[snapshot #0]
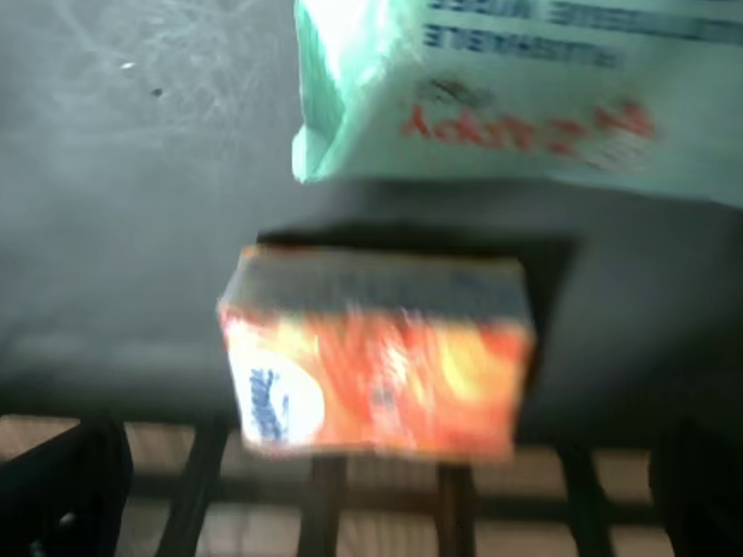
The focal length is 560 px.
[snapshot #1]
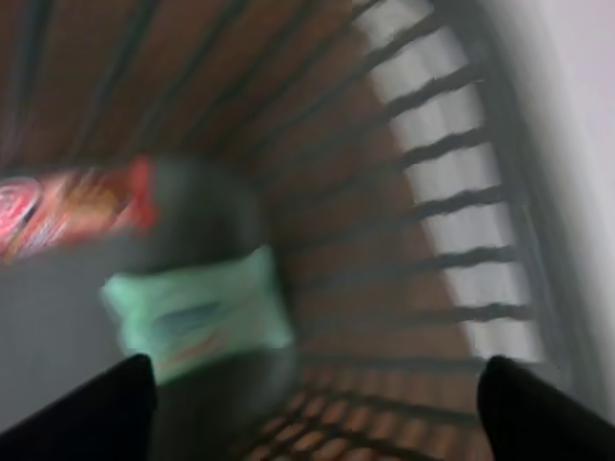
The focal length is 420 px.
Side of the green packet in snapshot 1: left.
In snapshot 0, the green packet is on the right.
